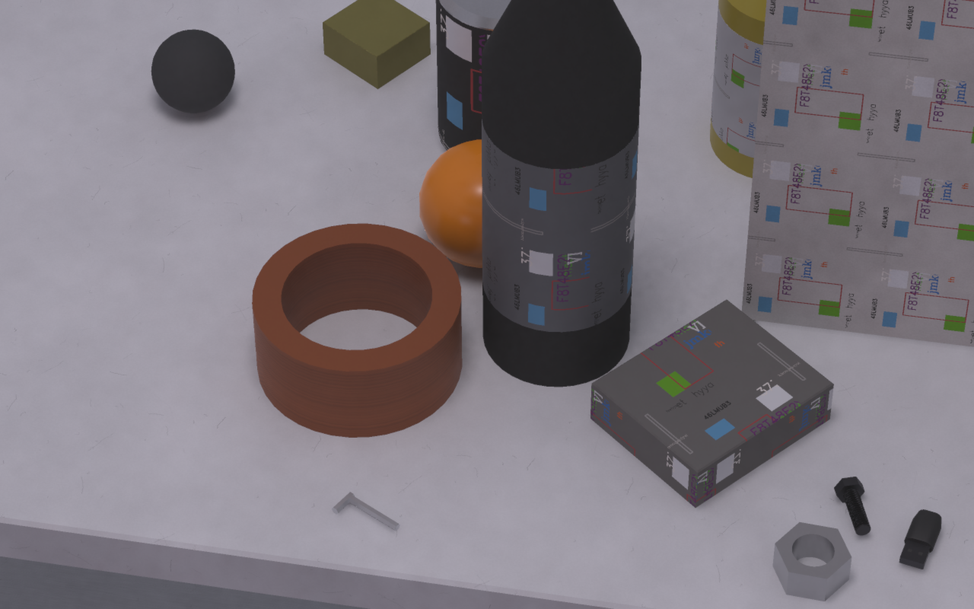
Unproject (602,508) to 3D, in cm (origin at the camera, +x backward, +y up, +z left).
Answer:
(-149.5, -10.0, -5.6)

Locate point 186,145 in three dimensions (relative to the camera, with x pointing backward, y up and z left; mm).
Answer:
(-1682, 87, 166)

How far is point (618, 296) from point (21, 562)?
1026mm

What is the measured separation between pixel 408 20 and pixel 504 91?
30.3 centimetres

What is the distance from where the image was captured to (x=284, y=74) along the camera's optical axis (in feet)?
5.657

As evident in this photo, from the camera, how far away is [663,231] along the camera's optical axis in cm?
163.4

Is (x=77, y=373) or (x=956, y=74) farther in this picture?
(x=77, y=373)

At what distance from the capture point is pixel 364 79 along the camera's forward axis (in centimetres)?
172.0

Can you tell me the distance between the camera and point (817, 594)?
4.759ft

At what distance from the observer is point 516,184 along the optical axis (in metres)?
1.462

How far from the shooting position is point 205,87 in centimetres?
167.2

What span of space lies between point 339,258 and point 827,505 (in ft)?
0.917

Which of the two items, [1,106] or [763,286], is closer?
[763,286]

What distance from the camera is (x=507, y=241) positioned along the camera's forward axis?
4.900 feet

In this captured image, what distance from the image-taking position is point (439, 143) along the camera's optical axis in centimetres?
168.3

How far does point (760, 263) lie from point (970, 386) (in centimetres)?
12.3

